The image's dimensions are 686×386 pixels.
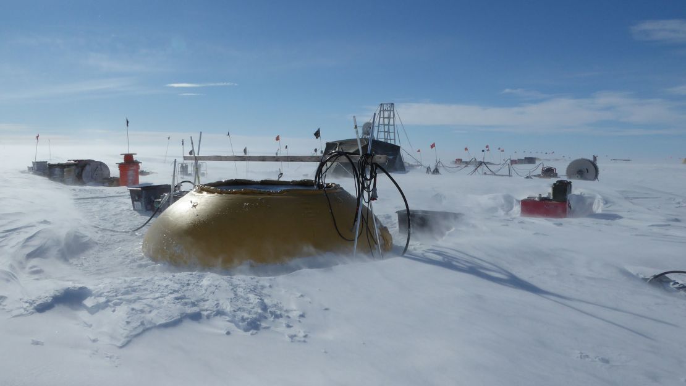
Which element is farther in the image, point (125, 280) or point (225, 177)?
point (225, 177)

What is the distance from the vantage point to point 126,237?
9664mm

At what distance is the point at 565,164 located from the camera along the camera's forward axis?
63812mm

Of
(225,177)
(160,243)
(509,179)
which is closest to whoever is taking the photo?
(160,243)

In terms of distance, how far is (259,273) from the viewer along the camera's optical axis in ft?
20.4

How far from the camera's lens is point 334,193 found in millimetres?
7684

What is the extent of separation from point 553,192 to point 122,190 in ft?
53.2

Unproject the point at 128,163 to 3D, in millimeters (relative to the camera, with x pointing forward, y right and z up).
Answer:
(21656, -10731, 1471)

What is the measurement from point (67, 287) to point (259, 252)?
260 cm

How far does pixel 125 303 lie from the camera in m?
4.23

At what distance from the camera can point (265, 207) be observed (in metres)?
6.88

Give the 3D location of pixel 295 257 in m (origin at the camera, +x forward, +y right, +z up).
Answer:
(6.54, -0.72, -0.98)

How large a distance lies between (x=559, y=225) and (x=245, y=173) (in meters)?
34.6

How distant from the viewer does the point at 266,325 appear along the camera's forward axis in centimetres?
411

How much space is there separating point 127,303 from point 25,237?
5095 mm

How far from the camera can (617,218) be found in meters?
12.5

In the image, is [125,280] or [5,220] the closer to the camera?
[125,280]

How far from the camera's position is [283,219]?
6.80 metres

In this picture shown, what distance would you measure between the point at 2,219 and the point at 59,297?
6.35 metres

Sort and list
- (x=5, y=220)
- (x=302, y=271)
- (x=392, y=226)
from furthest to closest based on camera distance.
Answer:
1. (x=392, y=226)
2. (x=5, y=220)
3. (x=302, y=271)

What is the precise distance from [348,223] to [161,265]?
309cm

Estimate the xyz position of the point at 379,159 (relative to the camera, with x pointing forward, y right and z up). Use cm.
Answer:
(689, 59, 54)
